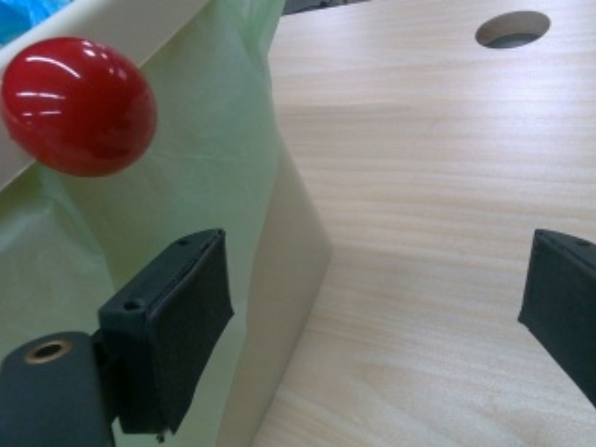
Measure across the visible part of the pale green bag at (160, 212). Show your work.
Real size: about 7.7 cm
Edge pixels: (2, 191), (262, 227)
Size in the image = sqrt((262 - 2)^2 + (227 - 191)^2) = 262 px
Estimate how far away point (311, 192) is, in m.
0.252
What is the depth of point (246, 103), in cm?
13.6
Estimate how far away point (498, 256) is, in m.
0.185
